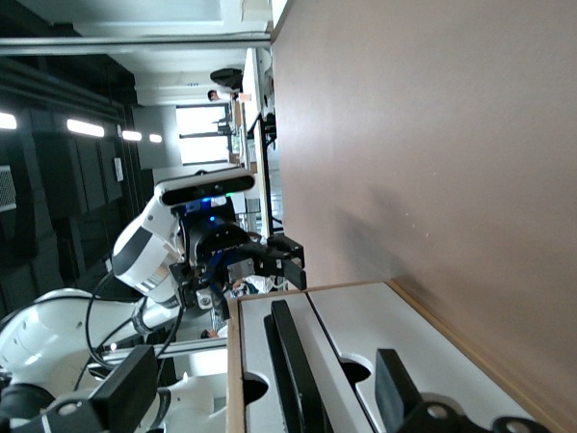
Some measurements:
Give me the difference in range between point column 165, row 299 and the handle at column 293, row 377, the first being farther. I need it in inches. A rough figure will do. 13 inches
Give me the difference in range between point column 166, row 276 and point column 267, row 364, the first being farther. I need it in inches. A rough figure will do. 10 inches
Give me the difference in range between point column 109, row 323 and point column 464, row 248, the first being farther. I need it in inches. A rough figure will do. 12 inches
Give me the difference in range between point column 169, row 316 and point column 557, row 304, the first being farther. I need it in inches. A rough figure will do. 15 inches
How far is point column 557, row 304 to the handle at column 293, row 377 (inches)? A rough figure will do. 7 inches
